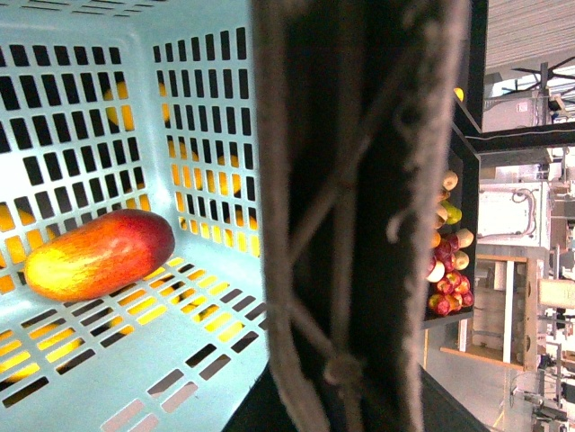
The distance from the spot at 136,362 to the red-to-yellow mango seen at 100,255 is 0.079 metres.
Seen from the camera, of the spot at 55,111 and the spot at 92,387 the further one is the spot at 55,111.
The additional distance from the camera to the spot at 128,304, beyond the spot at 136,362, is 0.043 metres.
Looking through the camera, the red-to-yellow mango seen at 100,255 is about 0.255 metres away.
In camera coordinates, the spot at 100,22 has a depth of 0.262 metres.
Going straight from the spot at 55,111 to the spot at 29,44 covers 0.043 metres.
Seen from the camera, the spot at 26,320 lies at a depth of 0.262 metres.
